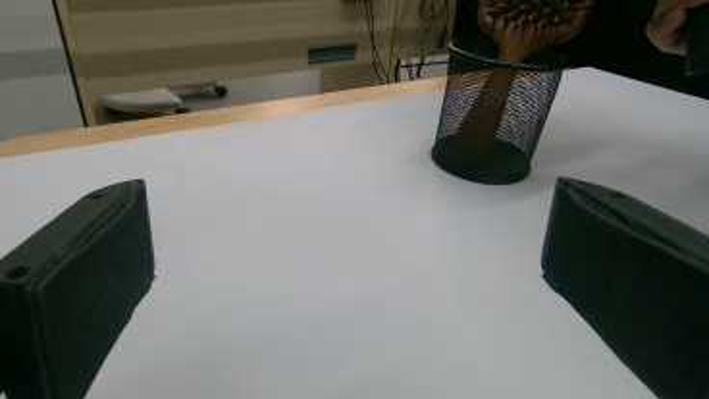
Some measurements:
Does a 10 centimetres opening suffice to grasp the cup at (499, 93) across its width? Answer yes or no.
Yes.

